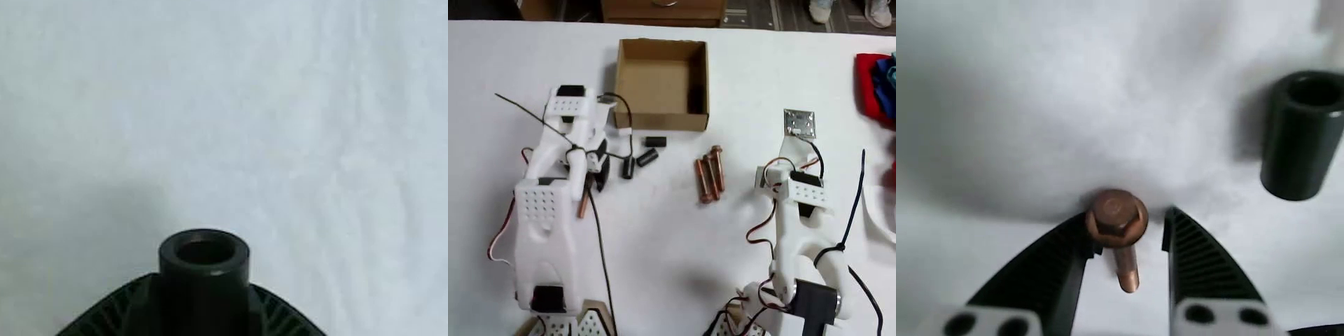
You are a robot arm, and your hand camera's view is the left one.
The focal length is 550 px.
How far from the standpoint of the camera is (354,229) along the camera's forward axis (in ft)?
0.485

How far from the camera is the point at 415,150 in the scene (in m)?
0.149

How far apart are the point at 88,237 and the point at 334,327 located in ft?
0.231

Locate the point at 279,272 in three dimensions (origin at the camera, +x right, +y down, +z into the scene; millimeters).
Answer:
(15, 28, 147)

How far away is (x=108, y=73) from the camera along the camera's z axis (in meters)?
0.152

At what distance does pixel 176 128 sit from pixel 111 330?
2.39 inches

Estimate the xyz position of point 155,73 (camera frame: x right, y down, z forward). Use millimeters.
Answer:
(-18, -25, 152)

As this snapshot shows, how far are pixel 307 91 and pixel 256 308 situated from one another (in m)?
0.061

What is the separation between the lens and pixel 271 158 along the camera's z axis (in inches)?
5.89

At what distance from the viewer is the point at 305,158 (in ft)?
0.490

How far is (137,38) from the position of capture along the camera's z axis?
0.152 metres

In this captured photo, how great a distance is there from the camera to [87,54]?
152mm

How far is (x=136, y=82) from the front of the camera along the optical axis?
151mm

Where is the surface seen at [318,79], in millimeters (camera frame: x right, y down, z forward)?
(25, -23, 151)

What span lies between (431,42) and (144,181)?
0.084 m

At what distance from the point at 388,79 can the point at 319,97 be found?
19 mm

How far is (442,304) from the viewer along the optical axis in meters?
0.145

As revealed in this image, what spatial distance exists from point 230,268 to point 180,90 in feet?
0.185
